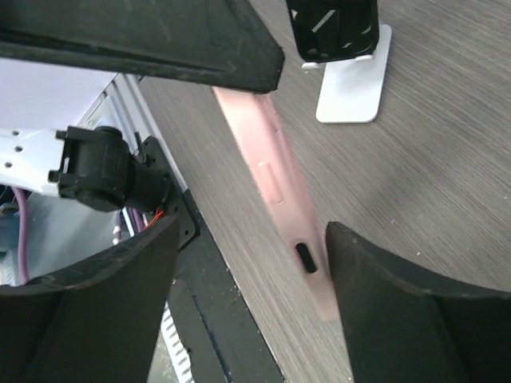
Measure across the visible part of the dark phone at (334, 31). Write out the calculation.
Actual span ≈ 7.5 cm
Edge pixels: (293, 31), (378, 31)
Span in pixels = 378 − 293 = 85 px
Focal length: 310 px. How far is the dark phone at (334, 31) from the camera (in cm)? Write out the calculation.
Distance = focal length × actual span / span in pixels = 310 × 7.5 / 85 = 27.4 cm
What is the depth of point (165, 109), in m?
0.505
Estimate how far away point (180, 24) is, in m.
0.076
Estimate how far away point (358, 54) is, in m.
0.276
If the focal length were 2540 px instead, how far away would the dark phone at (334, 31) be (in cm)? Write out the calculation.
Distance = focal length × actual span / span in pixels = 2540 × 7.5 / 85 = 224.1 cm
